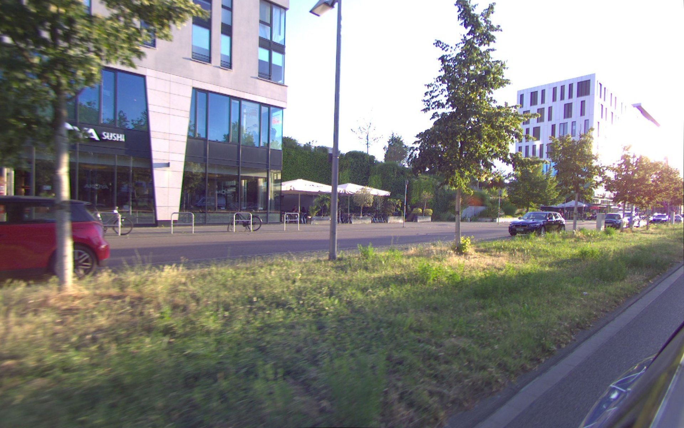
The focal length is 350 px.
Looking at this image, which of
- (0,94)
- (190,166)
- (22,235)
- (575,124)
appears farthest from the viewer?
(575,124)

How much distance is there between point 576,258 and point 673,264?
273cm

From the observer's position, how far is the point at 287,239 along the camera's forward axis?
14.1m

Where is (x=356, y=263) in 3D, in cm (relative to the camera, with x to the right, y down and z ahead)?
(39, 106, 729)

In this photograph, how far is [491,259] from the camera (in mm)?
9432

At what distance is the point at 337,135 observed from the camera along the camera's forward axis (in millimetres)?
8250

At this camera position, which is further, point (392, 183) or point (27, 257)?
point (392, 183)

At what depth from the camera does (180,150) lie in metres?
17.8

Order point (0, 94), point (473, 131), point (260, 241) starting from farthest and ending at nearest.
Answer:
1. point (260, 241)
2. point (473, 131)
3. point (0, 94)

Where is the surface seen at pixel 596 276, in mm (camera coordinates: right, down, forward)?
(5250, 1291, 7169)

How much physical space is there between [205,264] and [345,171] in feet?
100

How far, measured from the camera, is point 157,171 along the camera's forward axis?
17098mm

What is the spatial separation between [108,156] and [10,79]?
14407mm

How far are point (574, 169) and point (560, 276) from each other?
11506 mm

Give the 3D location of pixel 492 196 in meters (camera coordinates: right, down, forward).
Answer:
(18.64, -1.57, 42.40)

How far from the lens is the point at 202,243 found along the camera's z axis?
12.0 m

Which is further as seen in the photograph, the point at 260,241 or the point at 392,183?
the point at 392,183

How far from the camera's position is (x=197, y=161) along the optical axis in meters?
18.5

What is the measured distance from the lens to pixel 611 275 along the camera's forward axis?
7.21 meters

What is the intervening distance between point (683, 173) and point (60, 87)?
49.8 meters

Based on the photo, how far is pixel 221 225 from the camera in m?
18.7

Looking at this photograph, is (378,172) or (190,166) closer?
(190,166)

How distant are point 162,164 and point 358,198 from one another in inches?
554
